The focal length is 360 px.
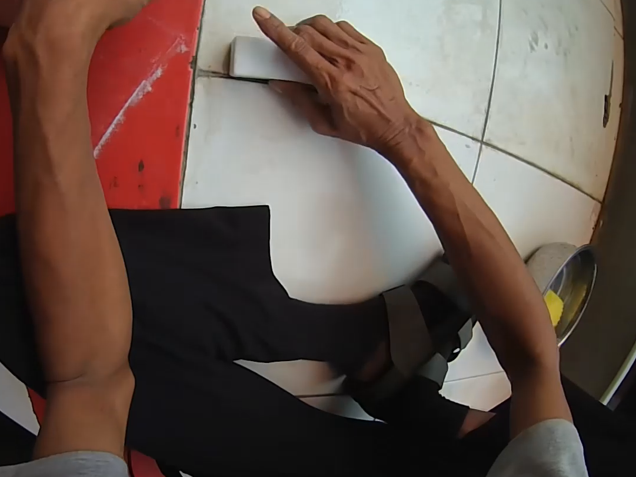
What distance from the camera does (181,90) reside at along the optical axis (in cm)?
28.2

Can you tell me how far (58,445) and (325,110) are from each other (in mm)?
323

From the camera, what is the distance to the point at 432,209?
317 millimetres

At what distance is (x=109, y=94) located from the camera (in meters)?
0.26

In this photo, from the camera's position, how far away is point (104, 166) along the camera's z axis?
11.02 inches

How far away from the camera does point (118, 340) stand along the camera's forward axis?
216mm

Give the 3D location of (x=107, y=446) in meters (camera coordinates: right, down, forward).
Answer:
(-0.125, 0.130, 0.169)

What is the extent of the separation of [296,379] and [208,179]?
0.947 ft

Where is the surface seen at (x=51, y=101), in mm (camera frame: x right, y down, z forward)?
(-122, -71, 130)

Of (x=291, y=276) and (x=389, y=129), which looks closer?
(x=389, y=129)

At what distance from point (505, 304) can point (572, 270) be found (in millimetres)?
414

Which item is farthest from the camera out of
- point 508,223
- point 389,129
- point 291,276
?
point 508,223

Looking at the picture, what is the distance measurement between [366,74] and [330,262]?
20.7cm

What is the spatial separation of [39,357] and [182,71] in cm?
25.8

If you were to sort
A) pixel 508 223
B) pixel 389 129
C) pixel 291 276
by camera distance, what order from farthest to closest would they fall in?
pixel 508 223, pixel 291 276, pixel 389 129

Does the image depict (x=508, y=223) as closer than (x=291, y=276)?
No

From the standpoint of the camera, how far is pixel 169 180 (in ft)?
1.01

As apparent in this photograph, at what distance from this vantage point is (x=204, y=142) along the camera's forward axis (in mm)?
320

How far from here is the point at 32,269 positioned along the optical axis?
0.533ft

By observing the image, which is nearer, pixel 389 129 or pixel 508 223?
pixel 389 129

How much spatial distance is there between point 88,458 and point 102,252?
0.415 ft

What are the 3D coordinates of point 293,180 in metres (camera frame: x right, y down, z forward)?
(-0.023, -0.058, 0.359)

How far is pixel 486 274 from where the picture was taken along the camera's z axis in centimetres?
29.9
